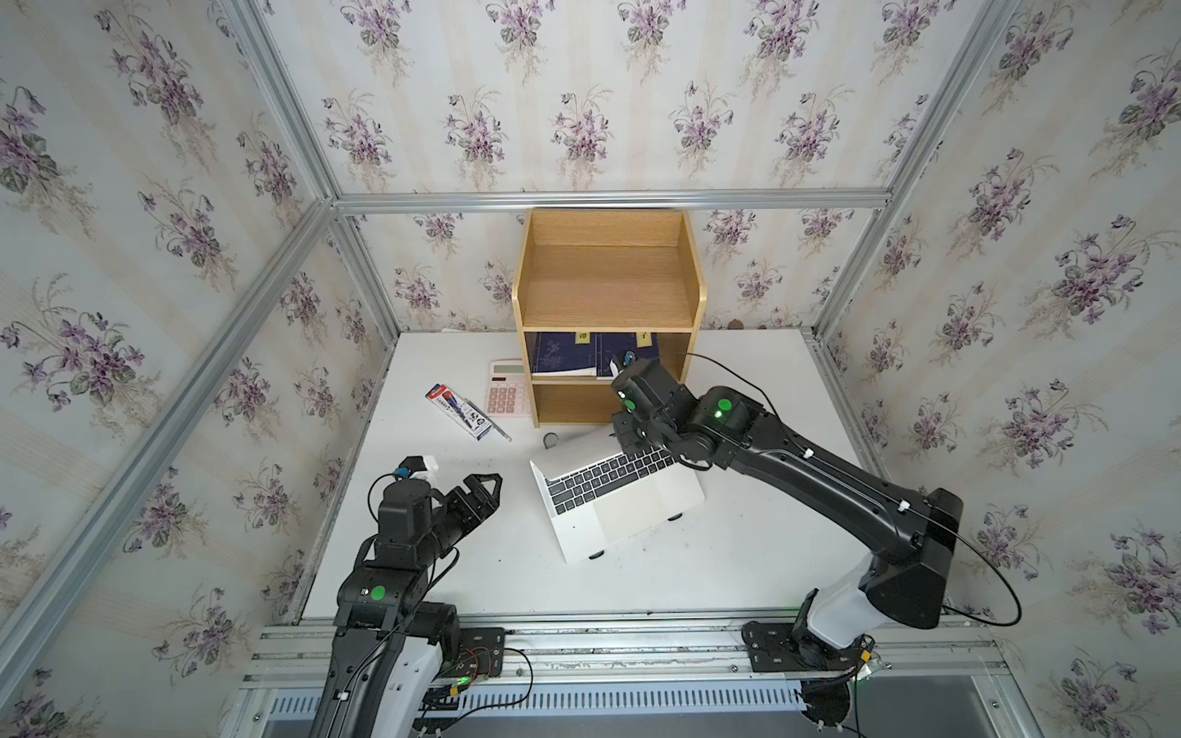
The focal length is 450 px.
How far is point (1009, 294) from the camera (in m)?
0.752
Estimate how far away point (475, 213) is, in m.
1.020
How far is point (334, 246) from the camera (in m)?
0.996
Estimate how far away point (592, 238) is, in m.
0.934
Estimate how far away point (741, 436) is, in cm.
47.9
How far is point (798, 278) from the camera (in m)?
1.156
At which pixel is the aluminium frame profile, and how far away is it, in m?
(333, 205), 0.941 m
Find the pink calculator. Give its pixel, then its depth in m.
(507, 395), 1.067 m
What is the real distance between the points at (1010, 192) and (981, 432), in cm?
40.7
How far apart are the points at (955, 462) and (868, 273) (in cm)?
47.0
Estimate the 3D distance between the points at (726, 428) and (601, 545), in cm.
46.6
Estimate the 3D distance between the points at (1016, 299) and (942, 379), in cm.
20.3
